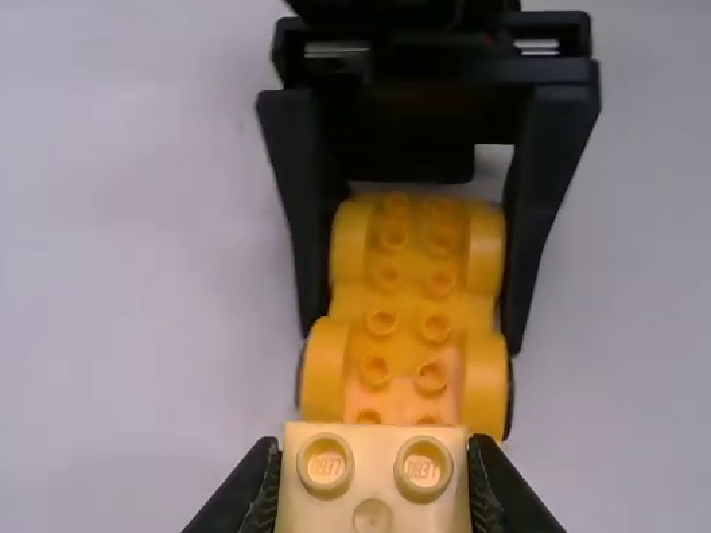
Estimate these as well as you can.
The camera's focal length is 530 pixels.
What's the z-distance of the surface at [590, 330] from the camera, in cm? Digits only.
18.5
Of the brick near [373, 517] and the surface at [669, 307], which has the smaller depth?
brick near [373, 517]
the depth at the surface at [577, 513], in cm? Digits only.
14.8
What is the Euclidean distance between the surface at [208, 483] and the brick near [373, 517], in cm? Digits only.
9.3
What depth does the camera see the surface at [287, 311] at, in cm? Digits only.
19.5
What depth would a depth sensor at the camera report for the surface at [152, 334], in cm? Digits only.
19.2
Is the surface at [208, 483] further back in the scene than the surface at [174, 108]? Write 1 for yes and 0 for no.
0
